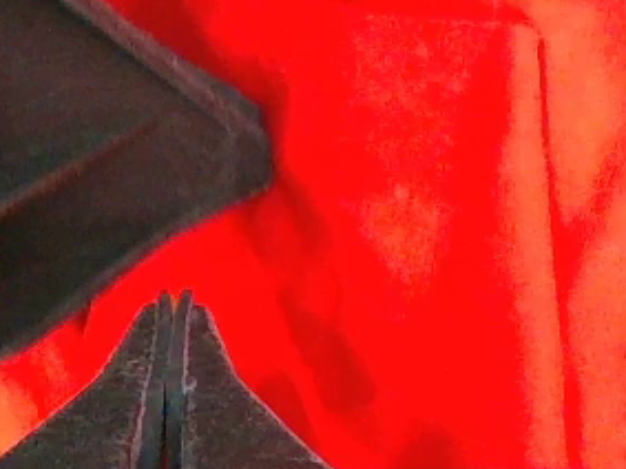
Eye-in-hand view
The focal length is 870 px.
(1) For this image, determine the depth of the surface at (501, 76).
Solution: It's about 15.3 cm away.
(2) For this image, determine the depth of the surface at (397, 51).
Solution: It's about 15.8 cm away.
(3) For this image, determine the depth of the surface at (403, 368).
Solution: It's about 16.4 cm away.
(4) For this image, determine the depth of the surface at (474, 14).
Solution: It's about 15.8 cm away.
(5) For this image, determine the depth of the surface at (441, 443).
Solution: It's about 16.1 cm away.
